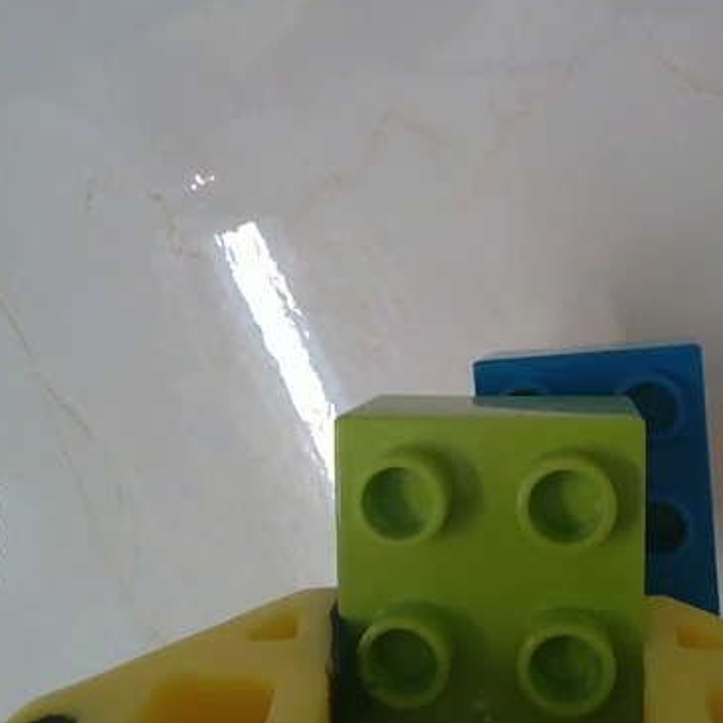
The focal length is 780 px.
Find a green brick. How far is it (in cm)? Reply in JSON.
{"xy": [490, 632], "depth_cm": 7.6}
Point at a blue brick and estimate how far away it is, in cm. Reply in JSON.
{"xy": [662, 375], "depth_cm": 10.6}
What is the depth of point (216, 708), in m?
0.07
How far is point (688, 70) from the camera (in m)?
0.15
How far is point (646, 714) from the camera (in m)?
0.07
